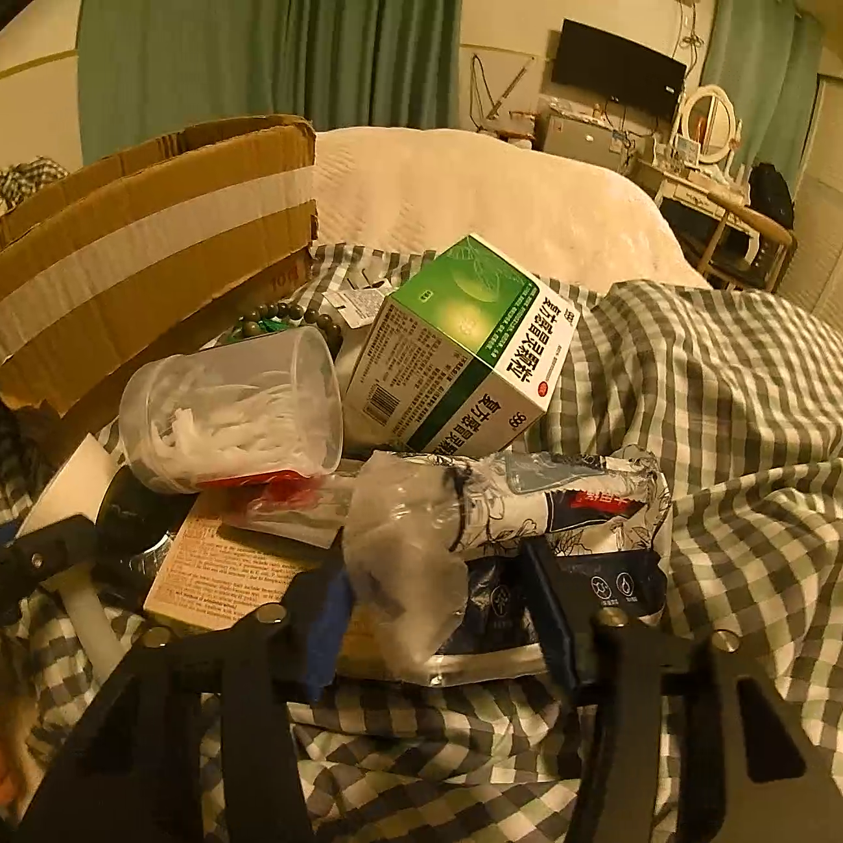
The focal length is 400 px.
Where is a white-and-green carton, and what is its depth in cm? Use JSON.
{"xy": [462, 358], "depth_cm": 15.3}
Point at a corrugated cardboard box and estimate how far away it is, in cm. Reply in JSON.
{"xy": [134, 259], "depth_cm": 16.2}
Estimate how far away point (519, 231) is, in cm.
40.1
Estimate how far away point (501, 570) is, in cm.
10.9
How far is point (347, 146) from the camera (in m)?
0.450
